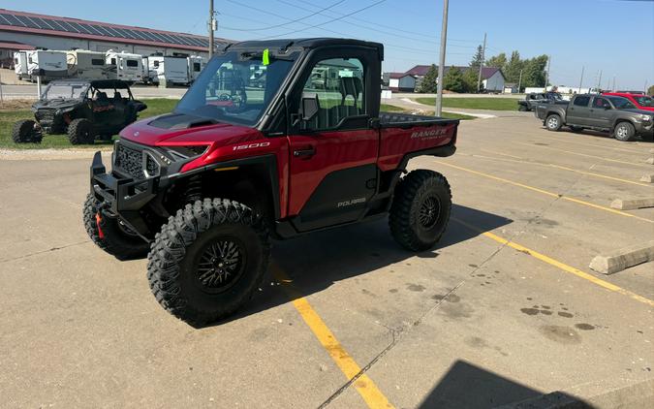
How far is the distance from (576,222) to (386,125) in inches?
158

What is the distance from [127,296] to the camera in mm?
4160

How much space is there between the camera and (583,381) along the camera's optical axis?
10.5 ft

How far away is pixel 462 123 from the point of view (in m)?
25.1

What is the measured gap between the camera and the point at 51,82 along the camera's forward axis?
1429cm

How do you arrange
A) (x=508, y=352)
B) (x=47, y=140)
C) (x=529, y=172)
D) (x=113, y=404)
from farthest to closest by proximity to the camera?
(x=47, y=140) → (x=529, y=172) → (x=508, y=352) → (x=113, y=404)

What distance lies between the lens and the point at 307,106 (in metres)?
3.94

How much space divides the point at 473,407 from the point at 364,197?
2.34 meters

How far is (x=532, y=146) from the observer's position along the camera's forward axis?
16.5 meters

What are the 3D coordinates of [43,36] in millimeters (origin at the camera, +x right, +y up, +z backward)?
(-32784, 19413, -56750)

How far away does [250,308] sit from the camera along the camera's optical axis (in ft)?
13.3

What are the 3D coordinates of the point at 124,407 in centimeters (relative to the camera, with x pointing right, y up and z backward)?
(-115, -115, -279)

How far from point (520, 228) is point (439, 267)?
2209mm

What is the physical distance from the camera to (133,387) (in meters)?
2.98

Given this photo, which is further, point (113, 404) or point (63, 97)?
point (63, 97)

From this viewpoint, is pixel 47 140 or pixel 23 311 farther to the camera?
pixel 47 140

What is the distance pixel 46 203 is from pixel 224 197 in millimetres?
4274

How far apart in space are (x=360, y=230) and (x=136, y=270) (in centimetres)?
283

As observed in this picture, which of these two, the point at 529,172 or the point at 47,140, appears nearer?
the point at 529,172

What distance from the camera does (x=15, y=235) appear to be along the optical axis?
5.50 m

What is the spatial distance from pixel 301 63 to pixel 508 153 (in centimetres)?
1189

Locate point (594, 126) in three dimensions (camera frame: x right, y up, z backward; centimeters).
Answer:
(1145, 334, -2105)

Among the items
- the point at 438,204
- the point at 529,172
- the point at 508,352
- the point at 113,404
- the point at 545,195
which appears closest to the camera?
the point at 113,404
